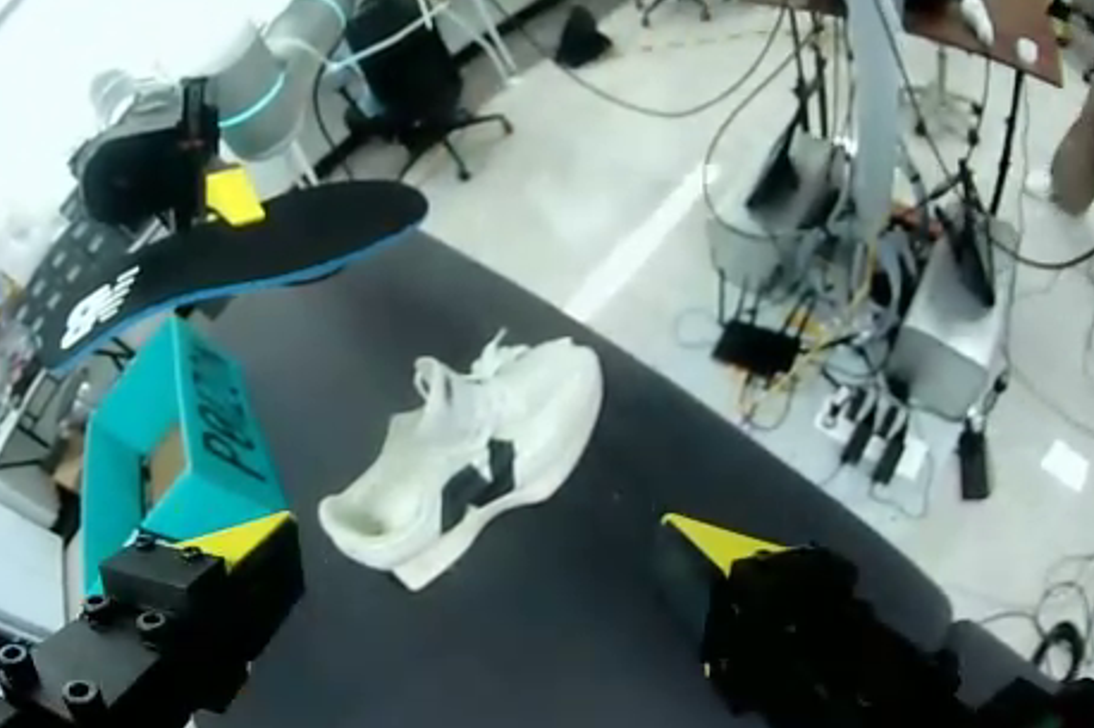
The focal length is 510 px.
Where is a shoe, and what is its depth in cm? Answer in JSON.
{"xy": [498, 435], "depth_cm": 41.6}
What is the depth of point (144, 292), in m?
0.222
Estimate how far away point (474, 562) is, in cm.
43.0
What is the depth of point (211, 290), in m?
0.226
